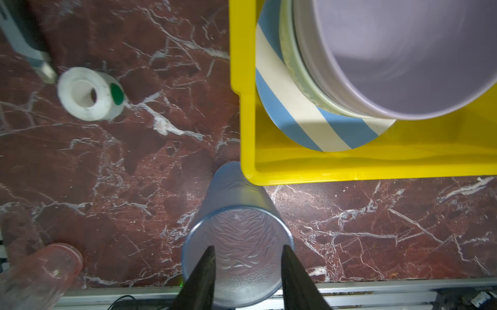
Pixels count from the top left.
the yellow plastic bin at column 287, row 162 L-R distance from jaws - Right by 4.3 cm
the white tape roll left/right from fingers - Left by 18.1 cm
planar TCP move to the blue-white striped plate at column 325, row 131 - Right by 9.8 cm; up by 1.4 cm
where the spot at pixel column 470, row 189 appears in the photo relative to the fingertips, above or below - Above
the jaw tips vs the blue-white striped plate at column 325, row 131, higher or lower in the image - Lower
